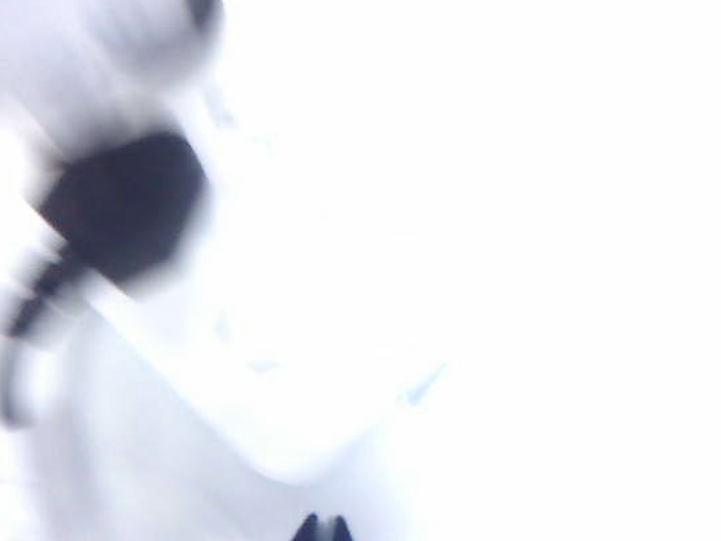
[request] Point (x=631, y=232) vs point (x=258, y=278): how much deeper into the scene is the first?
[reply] Approximately 0.028 m.
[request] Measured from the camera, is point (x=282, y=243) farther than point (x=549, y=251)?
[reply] No.
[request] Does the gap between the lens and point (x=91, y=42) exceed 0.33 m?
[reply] No.
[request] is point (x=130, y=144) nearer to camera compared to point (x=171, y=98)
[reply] Yes.
